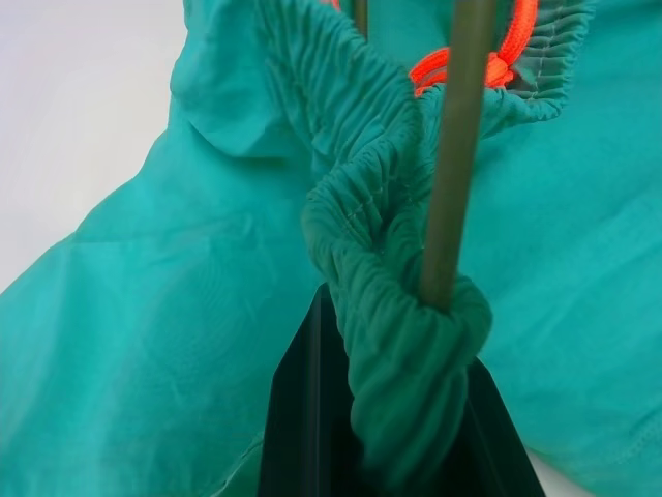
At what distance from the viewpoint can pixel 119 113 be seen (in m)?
0.21

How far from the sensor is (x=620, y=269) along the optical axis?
13.4 cm

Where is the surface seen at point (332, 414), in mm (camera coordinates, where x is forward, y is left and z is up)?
(59, 0, -24)

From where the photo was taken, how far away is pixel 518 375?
132 millimetres

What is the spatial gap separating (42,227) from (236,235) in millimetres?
123

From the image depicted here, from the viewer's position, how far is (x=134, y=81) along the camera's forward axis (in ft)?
0.70

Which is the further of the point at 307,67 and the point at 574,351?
the point at 574,351

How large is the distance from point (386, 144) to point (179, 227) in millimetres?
83

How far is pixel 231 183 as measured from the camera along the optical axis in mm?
128

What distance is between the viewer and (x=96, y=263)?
140 mm

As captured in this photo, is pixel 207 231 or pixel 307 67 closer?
pixel 307 67

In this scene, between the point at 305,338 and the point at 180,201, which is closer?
the point at 305,338

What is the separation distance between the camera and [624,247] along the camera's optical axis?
5.30 inches

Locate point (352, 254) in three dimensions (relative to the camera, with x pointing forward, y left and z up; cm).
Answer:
(6.3, -0.3, 0.0)

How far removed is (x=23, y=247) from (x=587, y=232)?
23.3 cm

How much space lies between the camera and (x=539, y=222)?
136 mm

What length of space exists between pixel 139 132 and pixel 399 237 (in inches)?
6.93
